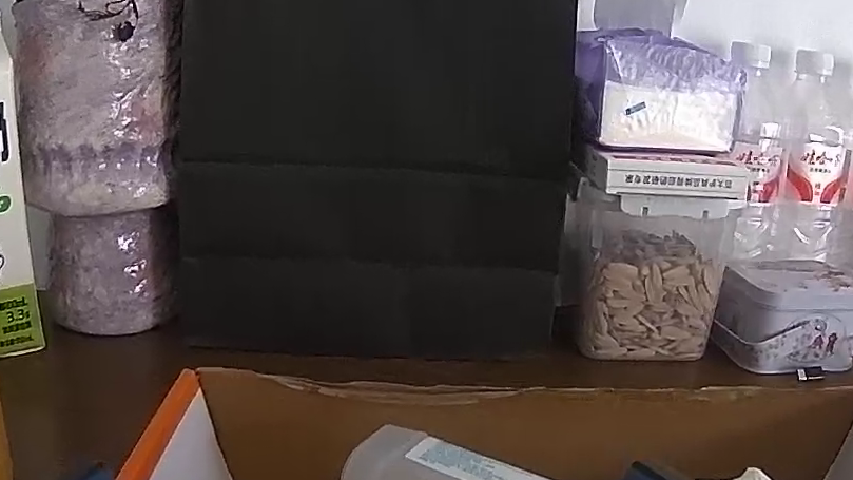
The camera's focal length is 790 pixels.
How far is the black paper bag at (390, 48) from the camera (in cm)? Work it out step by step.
Real span ≈ 24.7 cm
Edge pixels: (182, 38), (572, 57)
Apparent span = √((572 − 182)² + (57 − 38)²) = 390 px
Distance from the camera = focal length × real span ÷ apparent span = 790 × 24.7 ÷ 390 = 50.0 cm
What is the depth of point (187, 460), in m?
0.308
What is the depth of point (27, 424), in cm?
42.3
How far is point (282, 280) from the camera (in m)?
0.524
